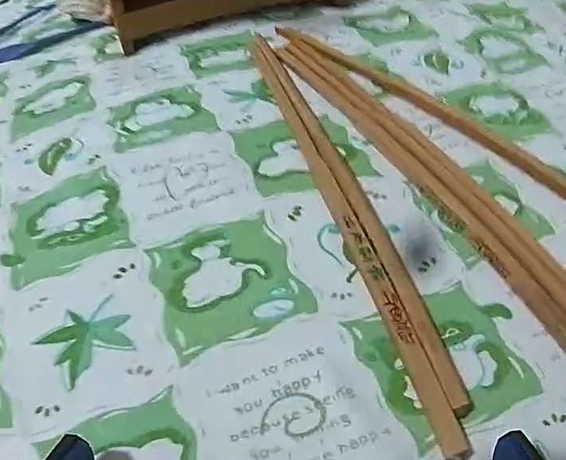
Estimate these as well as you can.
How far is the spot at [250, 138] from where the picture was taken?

Estimated at 19.2 centimetres.

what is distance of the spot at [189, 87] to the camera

That's 22.0 centimetres.

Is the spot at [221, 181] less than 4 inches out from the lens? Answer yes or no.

No

